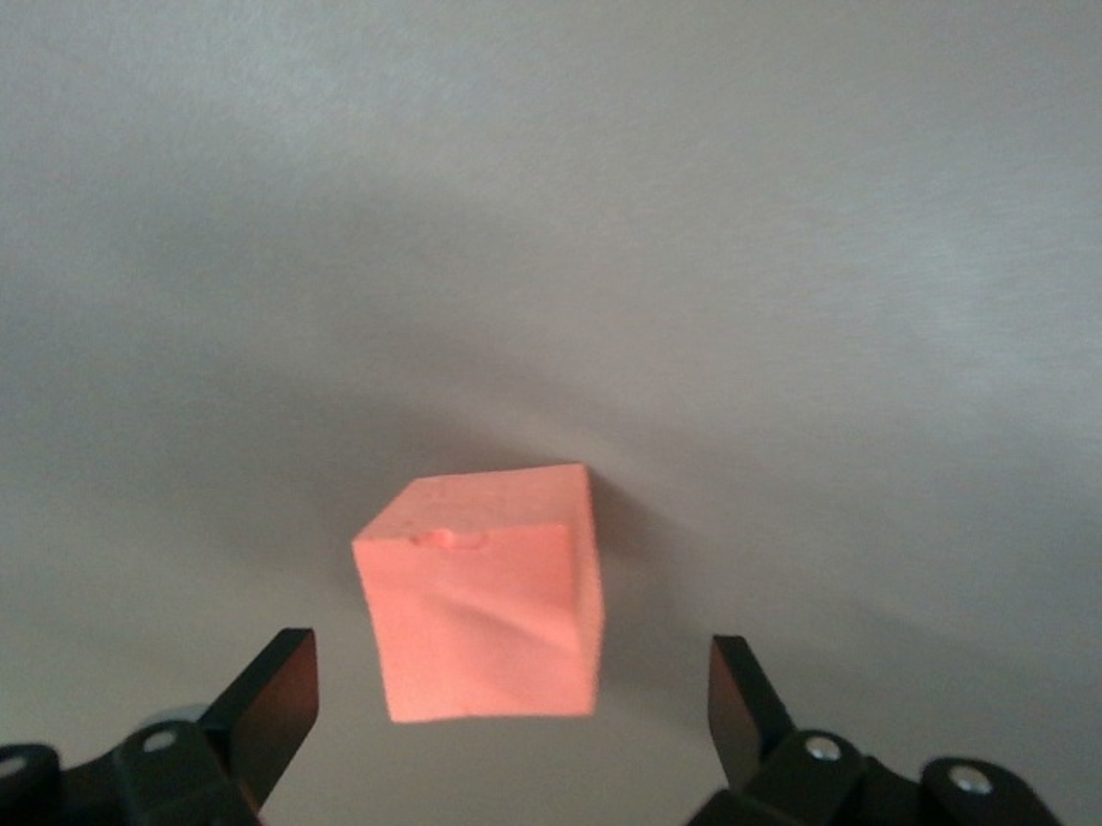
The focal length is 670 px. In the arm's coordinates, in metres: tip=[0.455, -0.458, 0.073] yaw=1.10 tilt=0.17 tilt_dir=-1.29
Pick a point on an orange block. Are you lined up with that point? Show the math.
Orange block: pixel (479, 572)
Going straight down, the gripper lands at: (530, 624)
Error right in the picture ≈ -0.014 m
Error up in the picture ≈ 0.016 m
Picture right, in the arm's axes = (cos(yaw), sin(yaw)) = (cos(1.10), sin(1.10)) = (0.454, 0.891)
Picture up, in the arm's axes = (-sin(yaw), cos(yaw)) = (-0.891, 0.454)
Move = error right * picture right + error up * picture up = -0.014 * (0.454, 0.891) + 0.016 * (-0.891, 0.454) = (-0.021, -0.005) m
New position = tip + move = (0.455, -0.458) + (-0.021, -0.005) = (0.434, -0.463) m
Distance to move = sqrt((-0.021)^2 + (-0.005)^2) = 0.022 m
Lined up (within 0.02 m)? 0.022 >= 0.02, so no
